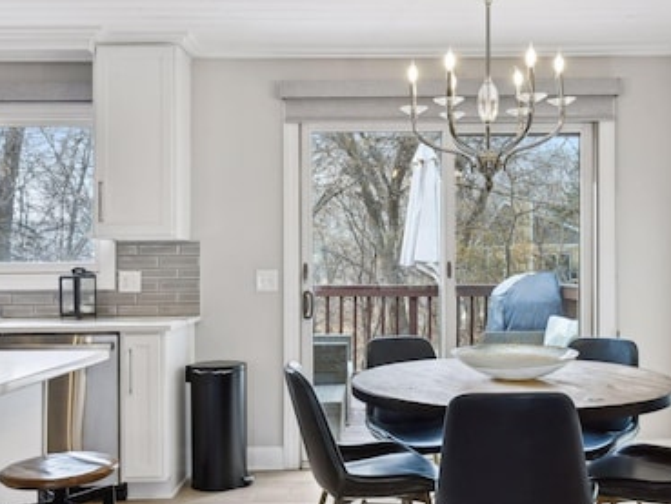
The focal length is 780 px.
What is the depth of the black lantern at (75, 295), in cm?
426.2
